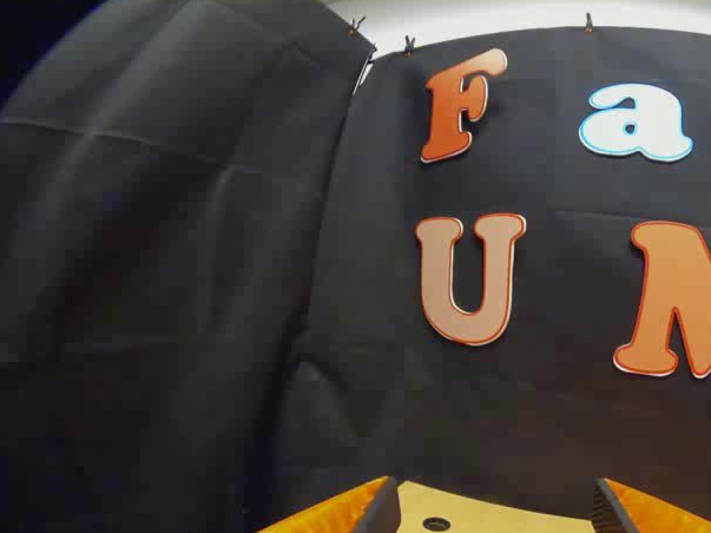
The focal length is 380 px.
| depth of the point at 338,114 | 100.8 centimetres |
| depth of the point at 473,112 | 78.1 centimetres |
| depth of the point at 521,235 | 67.4 centimetres |
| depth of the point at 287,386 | 88.4 centimetres |
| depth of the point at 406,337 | 83.8 centimetres |
